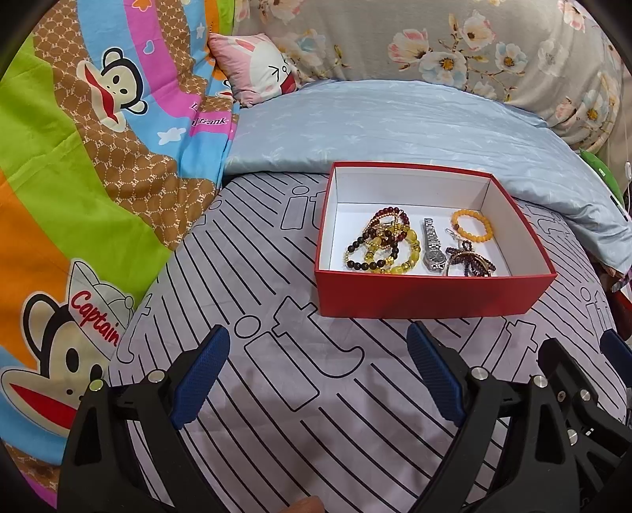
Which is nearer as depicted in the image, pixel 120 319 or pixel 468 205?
pixel 120 319

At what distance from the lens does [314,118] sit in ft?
1.711

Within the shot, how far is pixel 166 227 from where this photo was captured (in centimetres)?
36.0

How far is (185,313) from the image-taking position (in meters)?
0.229

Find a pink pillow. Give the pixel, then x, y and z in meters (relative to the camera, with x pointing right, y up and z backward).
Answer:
(257, 75), at (-0.211, 0.650, -0.678)

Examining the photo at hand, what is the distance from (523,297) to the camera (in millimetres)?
163

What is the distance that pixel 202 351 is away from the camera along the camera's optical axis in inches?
3.16

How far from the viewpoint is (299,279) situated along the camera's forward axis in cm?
25.2

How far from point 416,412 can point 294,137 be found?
0.475 metres

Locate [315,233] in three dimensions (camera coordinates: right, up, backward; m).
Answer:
(0.000, 0.028, -0.297)

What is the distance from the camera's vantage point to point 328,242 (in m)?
0.240

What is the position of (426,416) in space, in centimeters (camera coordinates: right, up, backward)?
(8.7, -12.6, -14.6)

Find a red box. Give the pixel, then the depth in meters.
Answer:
(431, 296), 0.175 meters

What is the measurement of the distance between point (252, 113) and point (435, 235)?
2.129 ft

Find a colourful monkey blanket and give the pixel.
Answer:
(79, 178)

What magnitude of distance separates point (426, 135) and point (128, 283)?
58.0cm

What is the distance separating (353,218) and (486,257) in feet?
0.586

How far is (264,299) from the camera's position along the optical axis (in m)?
0.238

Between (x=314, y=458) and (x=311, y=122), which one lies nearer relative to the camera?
(x=314, y=458)

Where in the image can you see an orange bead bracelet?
(473, 225)

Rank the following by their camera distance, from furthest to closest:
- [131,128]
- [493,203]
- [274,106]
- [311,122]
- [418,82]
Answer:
[418,82] > [274,106] > [311,122] > [131,128] > [493,203]

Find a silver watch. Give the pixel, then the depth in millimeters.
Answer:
(433, 245), 254 millimeters
